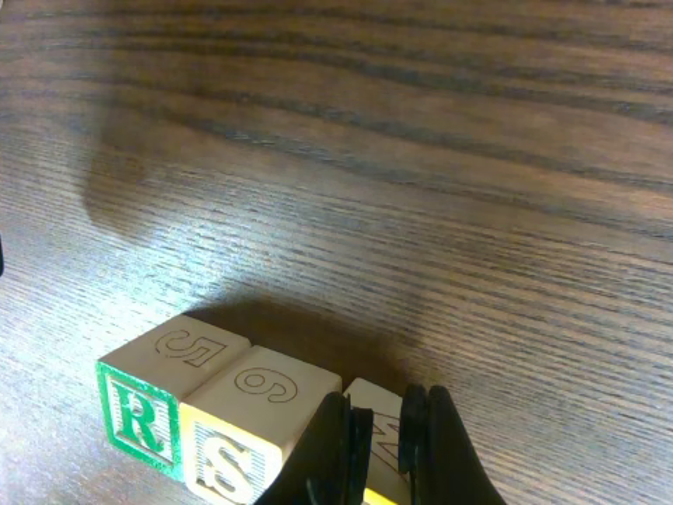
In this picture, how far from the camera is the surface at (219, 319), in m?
It's roughly 0.144m from the lens.
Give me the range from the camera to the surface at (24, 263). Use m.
I'd say 0.185m.
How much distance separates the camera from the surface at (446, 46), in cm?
Looks like 9.0cm.
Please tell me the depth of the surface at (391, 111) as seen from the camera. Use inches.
I'd say 3.9in.
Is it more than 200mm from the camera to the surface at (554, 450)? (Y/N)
N.
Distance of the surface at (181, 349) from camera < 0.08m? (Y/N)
N.
